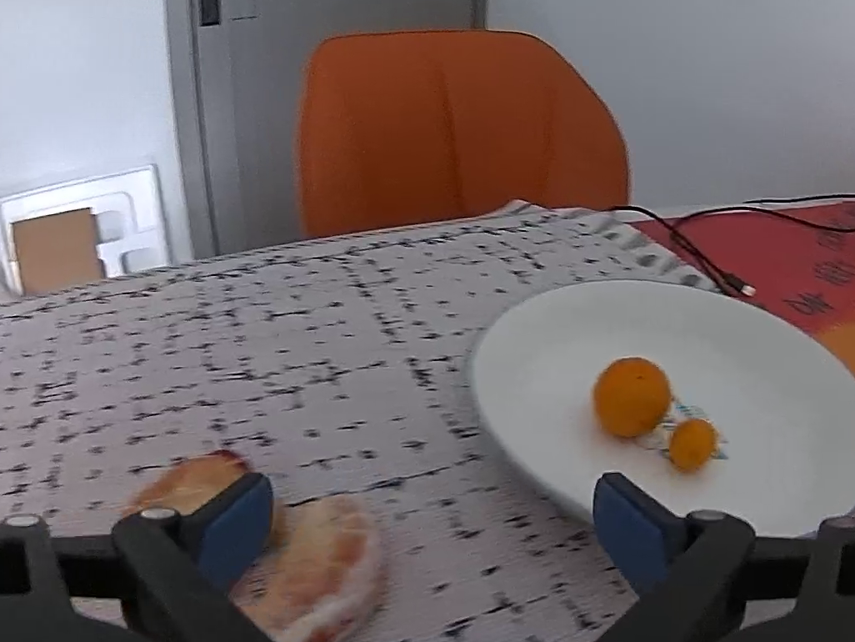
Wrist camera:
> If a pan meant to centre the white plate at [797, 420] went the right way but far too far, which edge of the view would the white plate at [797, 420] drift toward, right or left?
Left.
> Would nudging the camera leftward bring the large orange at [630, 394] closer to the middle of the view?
No.
